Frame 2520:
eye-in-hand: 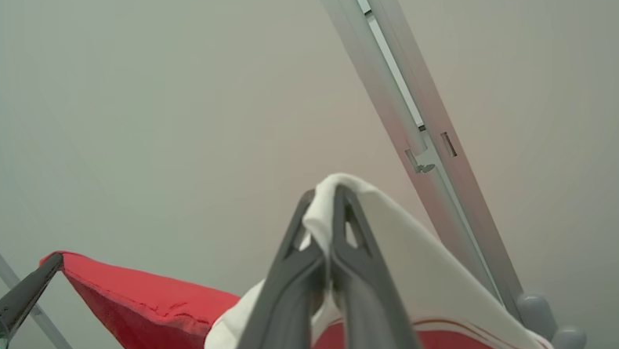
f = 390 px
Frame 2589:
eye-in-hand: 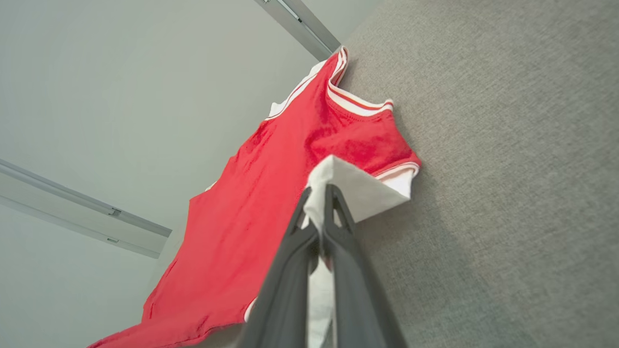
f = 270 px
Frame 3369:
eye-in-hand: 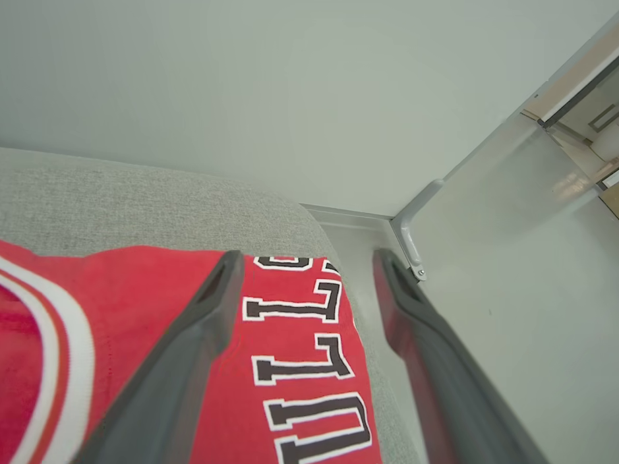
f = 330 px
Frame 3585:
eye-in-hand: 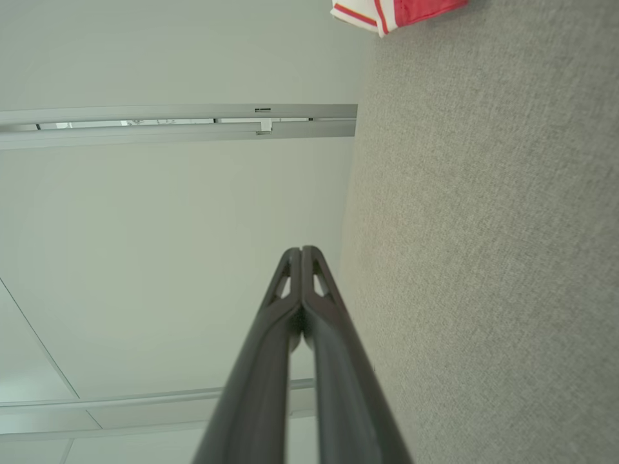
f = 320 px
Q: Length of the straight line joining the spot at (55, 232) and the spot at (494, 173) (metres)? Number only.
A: 0.944
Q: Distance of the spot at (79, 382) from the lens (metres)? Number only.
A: 1.031
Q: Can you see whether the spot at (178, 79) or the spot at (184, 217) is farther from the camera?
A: spot at (184, 217)
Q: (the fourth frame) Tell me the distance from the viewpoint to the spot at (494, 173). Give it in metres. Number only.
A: 0.184
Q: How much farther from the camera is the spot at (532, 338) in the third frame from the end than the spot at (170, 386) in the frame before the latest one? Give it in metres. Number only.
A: 0.047
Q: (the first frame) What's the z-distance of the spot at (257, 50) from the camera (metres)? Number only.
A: 0.525
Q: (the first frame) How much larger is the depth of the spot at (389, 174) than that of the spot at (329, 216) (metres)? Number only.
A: 0.432
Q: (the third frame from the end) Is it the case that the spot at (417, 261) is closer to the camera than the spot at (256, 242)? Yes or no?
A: Yes.
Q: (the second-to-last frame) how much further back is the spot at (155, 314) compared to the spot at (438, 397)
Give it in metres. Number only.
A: 0.088
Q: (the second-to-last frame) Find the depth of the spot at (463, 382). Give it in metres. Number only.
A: 0.063
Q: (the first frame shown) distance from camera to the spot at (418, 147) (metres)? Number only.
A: 0.504
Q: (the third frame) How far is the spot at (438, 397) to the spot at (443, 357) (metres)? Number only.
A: 0.009
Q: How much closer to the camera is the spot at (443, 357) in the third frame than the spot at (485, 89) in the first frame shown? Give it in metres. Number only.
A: 0.383
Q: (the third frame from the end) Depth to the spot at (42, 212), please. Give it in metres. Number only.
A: 0.931
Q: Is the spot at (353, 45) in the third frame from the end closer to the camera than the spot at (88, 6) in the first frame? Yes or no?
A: Yes.
